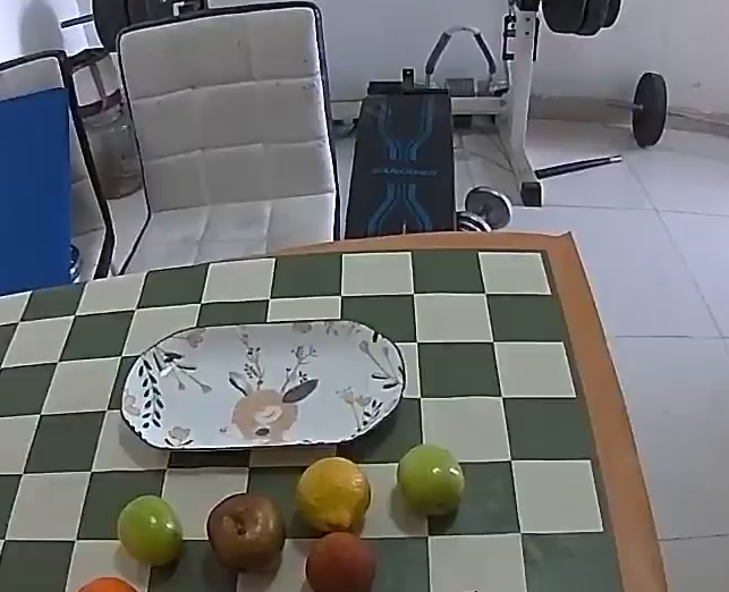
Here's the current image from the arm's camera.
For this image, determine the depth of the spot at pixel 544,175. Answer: The spot at pixel 544,175 sits about 2.32 m away.
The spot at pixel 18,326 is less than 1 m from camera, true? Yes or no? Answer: yes
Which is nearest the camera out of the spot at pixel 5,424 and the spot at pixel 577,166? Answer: The spot at pixel 5,424, it seems.
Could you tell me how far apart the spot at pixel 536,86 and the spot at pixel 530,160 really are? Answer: Approximately 0.39 m.
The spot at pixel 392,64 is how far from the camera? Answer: 2.46 m.
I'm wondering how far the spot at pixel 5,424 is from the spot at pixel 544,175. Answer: Approximately 1.99 m.
